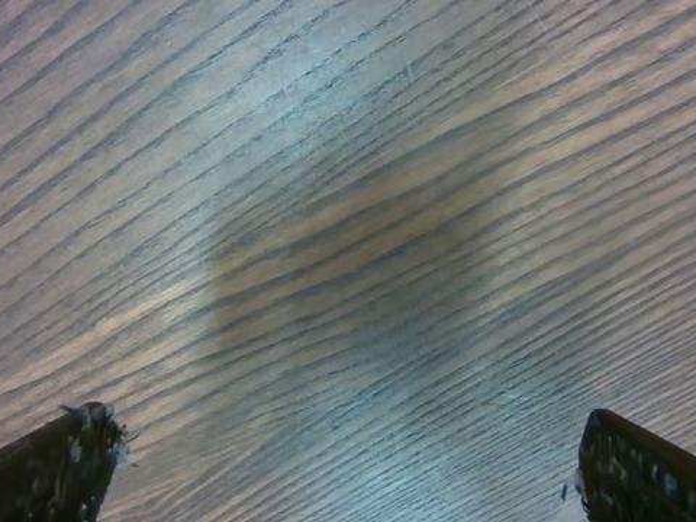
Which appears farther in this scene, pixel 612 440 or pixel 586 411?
pixel 586 411

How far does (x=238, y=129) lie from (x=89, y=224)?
2.63 inches

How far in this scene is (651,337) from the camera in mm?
182

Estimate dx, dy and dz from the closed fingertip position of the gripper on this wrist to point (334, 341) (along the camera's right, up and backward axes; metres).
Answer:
(-0.007, 0.003, -0.089)

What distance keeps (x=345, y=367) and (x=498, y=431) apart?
2.68 inches

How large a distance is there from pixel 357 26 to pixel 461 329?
11.7 centimetres

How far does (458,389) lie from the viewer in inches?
7.36

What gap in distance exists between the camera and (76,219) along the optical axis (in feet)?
0.577

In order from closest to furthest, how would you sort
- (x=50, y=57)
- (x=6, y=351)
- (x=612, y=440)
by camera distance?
(x=612, y=440)
(x=50, y=57)
(x=6, y=351)

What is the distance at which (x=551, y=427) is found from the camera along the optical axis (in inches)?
7.47

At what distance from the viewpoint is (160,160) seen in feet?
0.562

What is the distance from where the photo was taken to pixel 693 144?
0.548 ft

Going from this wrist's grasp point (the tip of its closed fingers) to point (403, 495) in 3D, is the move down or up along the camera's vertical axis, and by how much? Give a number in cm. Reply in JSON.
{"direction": "down", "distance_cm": 6.4}

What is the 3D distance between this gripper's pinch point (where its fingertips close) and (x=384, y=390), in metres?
0.095

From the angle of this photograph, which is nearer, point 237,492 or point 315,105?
point 315,105

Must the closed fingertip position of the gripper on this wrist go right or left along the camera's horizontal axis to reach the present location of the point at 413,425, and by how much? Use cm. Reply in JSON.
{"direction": "right", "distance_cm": 2.6}

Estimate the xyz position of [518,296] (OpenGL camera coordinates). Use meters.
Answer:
(0.065, -0.014, -0.179)

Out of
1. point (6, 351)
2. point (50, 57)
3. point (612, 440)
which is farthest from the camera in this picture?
point (6, 351)

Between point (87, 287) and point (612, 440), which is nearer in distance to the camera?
point (612, 440)

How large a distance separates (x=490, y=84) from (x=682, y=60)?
6.8 cm

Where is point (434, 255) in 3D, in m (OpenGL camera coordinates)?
(0.033, 0.002, -0.177)

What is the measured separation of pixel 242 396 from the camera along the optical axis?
18.9cm

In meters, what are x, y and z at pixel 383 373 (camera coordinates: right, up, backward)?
(0.014, -0.044, -0.186)

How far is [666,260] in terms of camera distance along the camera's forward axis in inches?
6.91

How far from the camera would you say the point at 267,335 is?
0.603 feet

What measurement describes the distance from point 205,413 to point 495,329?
120 millimetres

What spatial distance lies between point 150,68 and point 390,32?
0.085m
